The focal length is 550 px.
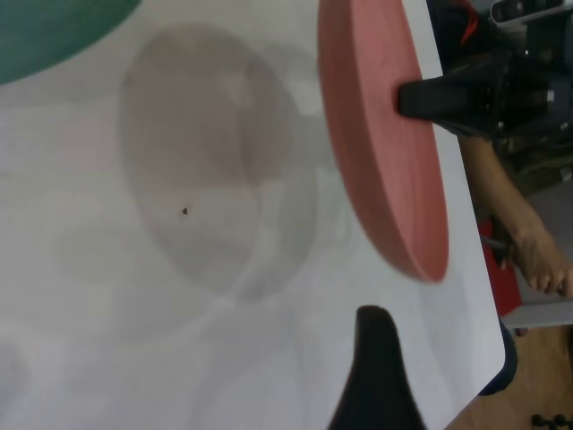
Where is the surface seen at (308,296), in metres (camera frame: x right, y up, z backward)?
(0.013, -0.061, -0.444)

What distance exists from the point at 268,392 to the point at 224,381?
43 mm

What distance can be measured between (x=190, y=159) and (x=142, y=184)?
4.5cm

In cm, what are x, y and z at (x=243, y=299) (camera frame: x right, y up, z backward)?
(-3.5, -5.5, -38.9)

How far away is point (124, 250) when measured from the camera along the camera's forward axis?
32.4 centimetres

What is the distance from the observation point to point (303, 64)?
0.50m

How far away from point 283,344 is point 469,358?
33.6cm

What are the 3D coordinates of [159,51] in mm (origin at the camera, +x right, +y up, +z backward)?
(-89, 114, -371)

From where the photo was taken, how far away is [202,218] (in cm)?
37.3

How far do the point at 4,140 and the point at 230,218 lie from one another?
0.15 m

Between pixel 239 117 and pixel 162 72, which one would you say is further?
pixel 239 117

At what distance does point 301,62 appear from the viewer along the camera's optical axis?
49.4cm

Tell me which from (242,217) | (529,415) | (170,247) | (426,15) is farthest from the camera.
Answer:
(529,415)

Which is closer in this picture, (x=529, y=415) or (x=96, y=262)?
(x=96, y=262)

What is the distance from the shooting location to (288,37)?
486 mm

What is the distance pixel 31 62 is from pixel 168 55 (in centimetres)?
15.1

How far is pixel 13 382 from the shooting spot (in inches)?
10.44

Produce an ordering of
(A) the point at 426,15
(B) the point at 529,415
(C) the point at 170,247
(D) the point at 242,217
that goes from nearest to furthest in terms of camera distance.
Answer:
(C) the point at 170,247 → (D) the point at 242,217 → (A) the point at 426,15 → (B) the point at 529,415

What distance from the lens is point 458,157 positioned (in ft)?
2.43

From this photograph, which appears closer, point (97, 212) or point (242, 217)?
point (97, 212)

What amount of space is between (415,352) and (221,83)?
0.33m

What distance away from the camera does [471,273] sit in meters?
0.70

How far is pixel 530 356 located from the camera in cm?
274.0
